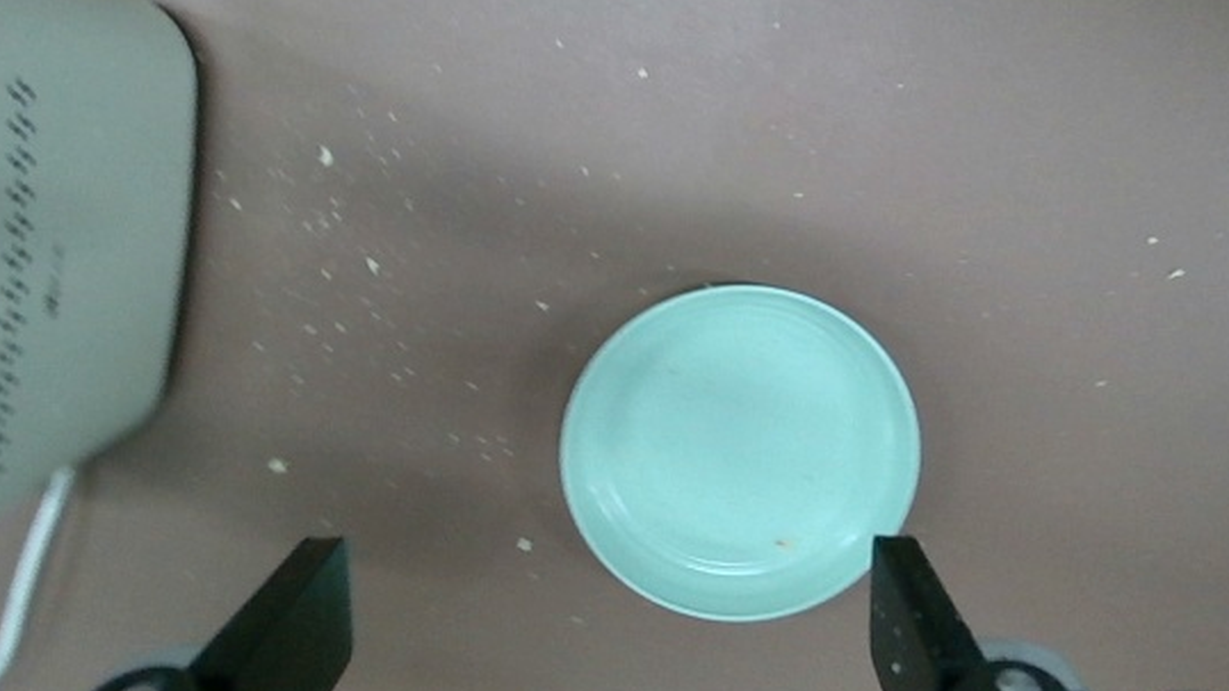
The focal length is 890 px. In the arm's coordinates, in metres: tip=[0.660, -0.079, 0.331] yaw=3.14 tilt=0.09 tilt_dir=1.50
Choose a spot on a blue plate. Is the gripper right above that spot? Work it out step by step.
Blue plate: at (739, 439)
Going straight down, the gripper lands at: (654, 228)
Error right in the picture ≈ 0.047 m
Error up in the picture ≈ -0.124 m
Picture right, in the arm's axes = (cos(yaw), sin(yaw)) = (cos(3.14), sin(3.14)) = (-1.000, 0.002)
Picture up, in the arm's axes = (-sin(yaw), cos(yaw)) = (-0.002, -1.000)
Move = error right × picture right + error up × picture up = 0.047 × (-1.000, 0.002) + (-0.124) × (-0.002, -1.000) = (-0.047, 0.124) m
Goal = tip + move = (0.660, -0.079) + (-0.047, 0.124) = (0.613, 0.045) m
Length of the move = √((-0.047)² + 0.124²) = 0.133 m
Lined up (within 0.02 m)? 0.133 ≥ 0.02, so no
